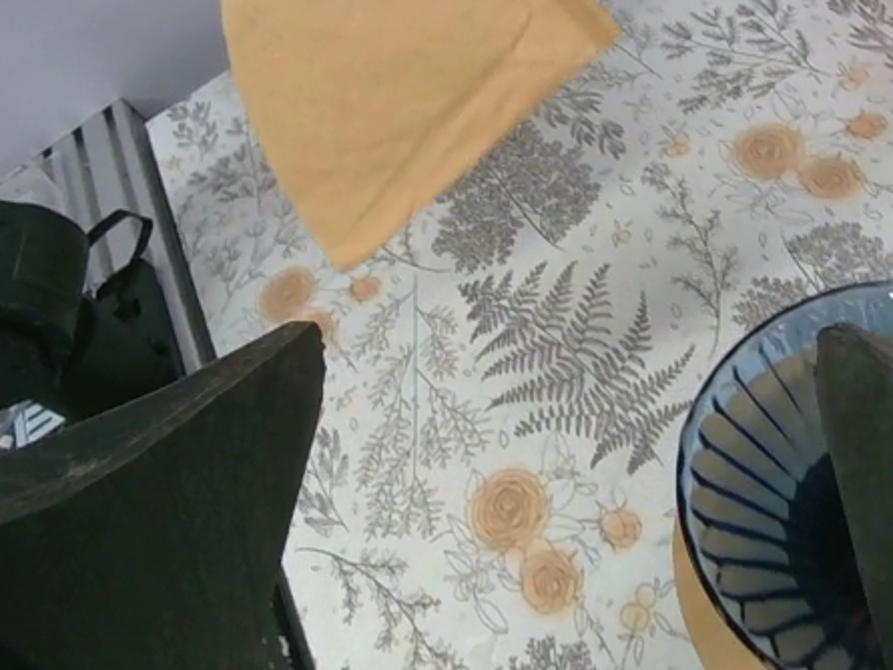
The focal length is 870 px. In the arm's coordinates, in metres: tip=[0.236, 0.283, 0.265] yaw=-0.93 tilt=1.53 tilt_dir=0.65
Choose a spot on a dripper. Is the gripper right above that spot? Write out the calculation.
Dripper: pixel (777, 488)
Going straight down, the gripper lands at: (776, 653)
Gap right in the image ≈ 0.023 m
Gap up in the image ≈ 0.009 m
Image right, in the arm's axes = (cos(yaw), sin(yaw)) = (cos(-0.93), sin(-0.93)) = (0.598, -0.802)
Image up, in the arm's axes = (-sin(yaw), cos(yaw)) = (0.802, 0.598)
Move = gap right · image right + gap up · image up = 0.023 · (0.598, -0.802) + 0.009 · (0.802, 0.598) = (0.021, -0.013) m
New position = tip + move = (0.236, 0.283) + (0.021, -0.013) = (0.257, 0.270) m
Length of the move = √(0.021² + (-0.013)²) = 0.025 m
Lined up (within 0.02 m)? 0.025 ≥ 0.02, so no
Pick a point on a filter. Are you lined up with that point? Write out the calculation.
Filter: pixel (386, 27)
Going straight down, the gripper lands at: (776, 653)
Gap right in the image ≈ -0.054 m
Gap up in the image ≈ 0.113 m
Image right, in the arm's axes = (cos(yaw), sin(yaw)) = (cos(-0.93), sin(-0.93)) = (0.598, -0.802)
Image up, in the arm's axes = (-sin(yaw), cos(yaw)) = (0.802, 0.598)
Move = gap right · image right + gap up · image up = -0.054 · (0.598, -0.802) + 0.113 · (0.802, 0.598) = (0.058, 0.111) m
New position = tip + move = (0.236, 0.283) + (0.058, 0.111) = (0.294, 0.394) m
Length of the move = √(0.058² + 0.111²) = 0.125 m
Lined up (within 0.02 m)? 0.125 ≥ 0.02, so no
